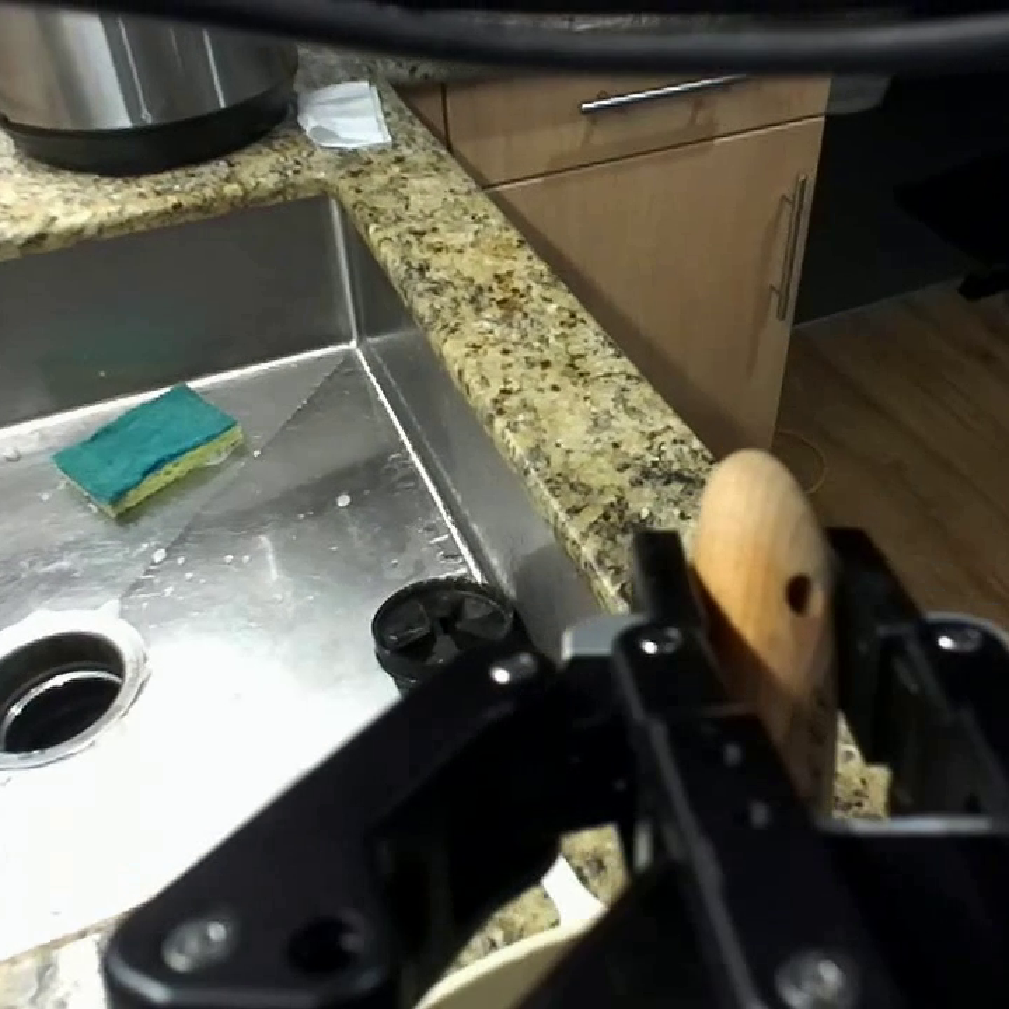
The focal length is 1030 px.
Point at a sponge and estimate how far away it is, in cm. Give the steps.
Position in the image: (170, 436)
Opposite edges: (80, 487), (219, 409)
Size in the image = √((219 - 80)² + (487 - 409)²) = 159 px
Real size ≈ 11.1 cm
Depth = focal length · real size / size in the image = 1030 · 11.1 / 159 = 71.9 cm
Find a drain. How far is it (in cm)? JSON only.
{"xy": [45, 684], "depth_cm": 64.4}
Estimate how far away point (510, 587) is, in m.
0.630
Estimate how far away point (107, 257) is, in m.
0.726
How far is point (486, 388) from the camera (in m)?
0.564
